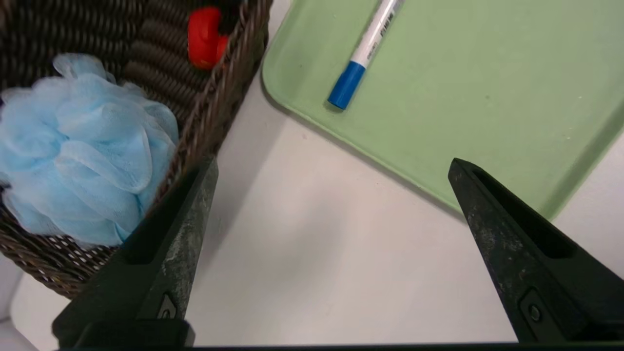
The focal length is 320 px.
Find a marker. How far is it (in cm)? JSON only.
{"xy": [380, 28], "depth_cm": 25.0}
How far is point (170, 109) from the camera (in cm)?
30.7
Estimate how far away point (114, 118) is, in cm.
22.1
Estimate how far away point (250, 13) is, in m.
0.193
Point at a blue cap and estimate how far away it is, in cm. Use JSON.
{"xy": [349, 78], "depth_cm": 25.7}
